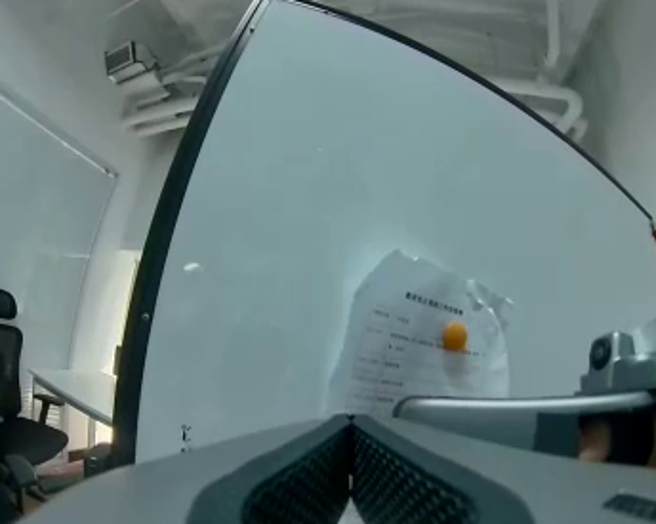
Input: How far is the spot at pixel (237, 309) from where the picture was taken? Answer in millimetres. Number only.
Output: 226
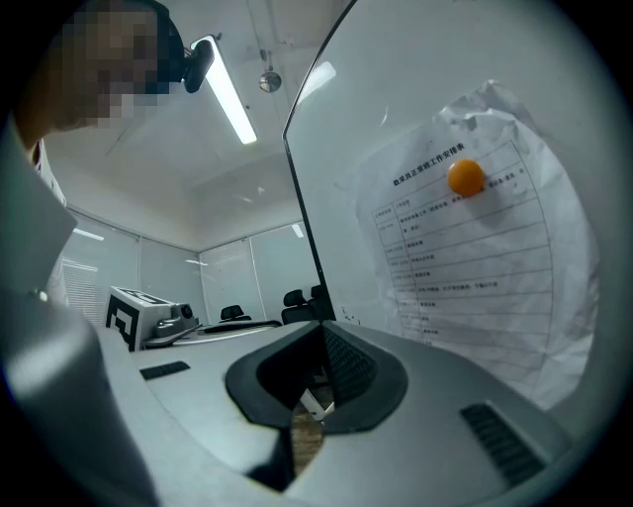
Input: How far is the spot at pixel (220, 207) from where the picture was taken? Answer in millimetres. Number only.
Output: 2606
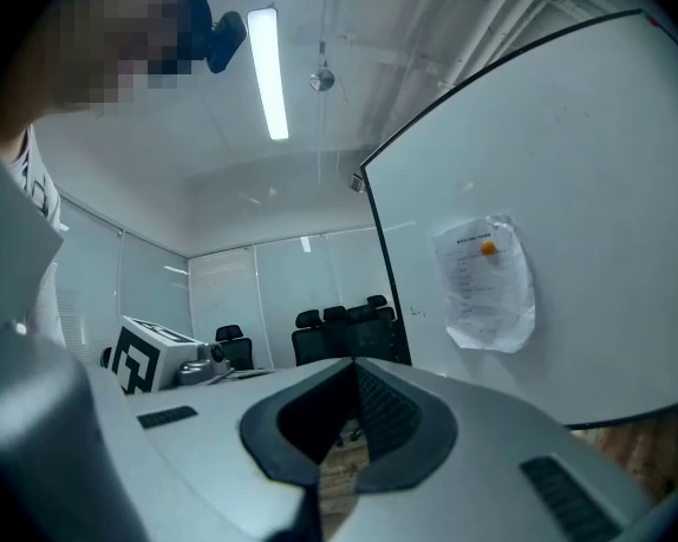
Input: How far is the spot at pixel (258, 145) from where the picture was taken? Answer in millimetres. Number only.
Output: 2282
